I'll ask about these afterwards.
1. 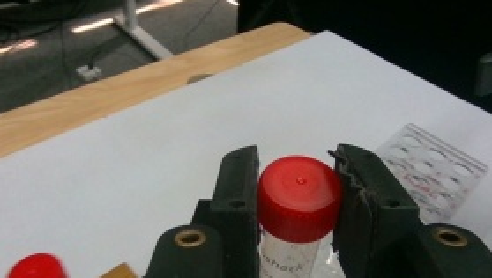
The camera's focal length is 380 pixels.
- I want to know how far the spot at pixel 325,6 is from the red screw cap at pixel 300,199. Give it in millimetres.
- It's about 1458 millimeters.
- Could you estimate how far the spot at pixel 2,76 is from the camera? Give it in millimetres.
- It's 1521 millimeters away.
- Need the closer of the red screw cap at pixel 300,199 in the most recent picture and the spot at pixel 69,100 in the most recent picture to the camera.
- The red screw cap at pixel 300,199 in the most recent picture sits closer.
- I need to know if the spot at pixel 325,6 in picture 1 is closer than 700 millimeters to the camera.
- no
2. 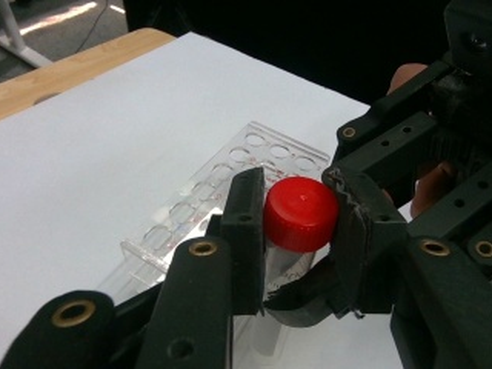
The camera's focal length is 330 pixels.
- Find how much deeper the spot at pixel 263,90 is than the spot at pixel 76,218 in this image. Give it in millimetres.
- Around 167 millimeters, I think.
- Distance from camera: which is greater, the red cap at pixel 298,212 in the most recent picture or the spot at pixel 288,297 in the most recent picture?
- The more distant is the spot at pixel 288,297 in the most recent picture.
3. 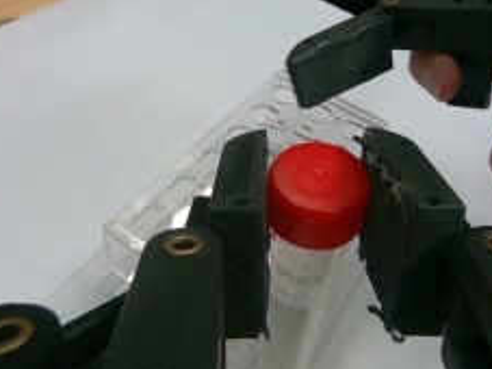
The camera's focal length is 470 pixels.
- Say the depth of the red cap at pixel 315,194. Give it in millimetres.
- The camera is 83 millimeters from the red cap at pixel 315,194.
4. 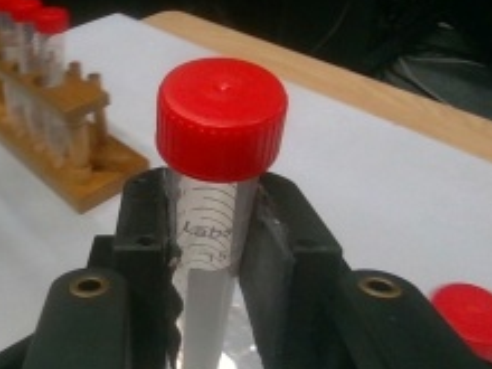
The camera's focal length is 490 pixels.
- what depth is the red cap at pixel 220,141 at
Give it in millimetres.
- The depth is 63 millimeters.
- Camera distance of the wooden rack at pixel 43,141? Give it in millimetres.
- Roughly 358 millimeters.
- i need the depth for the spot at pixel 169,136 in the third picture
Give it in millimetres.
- Around 352 millimeters.
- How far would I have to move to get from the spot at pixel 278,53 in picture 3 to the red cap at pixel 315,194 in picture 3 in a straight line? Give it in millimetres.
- roughly 373 millimeters
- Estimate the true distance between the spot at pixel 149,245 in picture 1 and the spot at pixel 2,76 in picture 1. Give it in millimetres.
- I'd say 1514 millimeters.
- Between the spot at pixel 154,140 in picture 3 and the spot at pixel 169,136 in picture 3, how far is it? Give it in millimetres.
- Just about 12 millimeters.
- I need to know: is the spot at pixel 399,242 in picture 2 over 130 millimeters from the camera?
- no
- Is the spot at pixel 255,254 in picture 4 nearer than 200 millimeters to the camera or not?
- yes
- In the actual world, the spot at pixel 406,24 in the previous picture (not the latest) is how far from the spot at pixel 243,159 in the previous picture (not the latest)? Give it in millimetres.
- Around 114 millimeters.
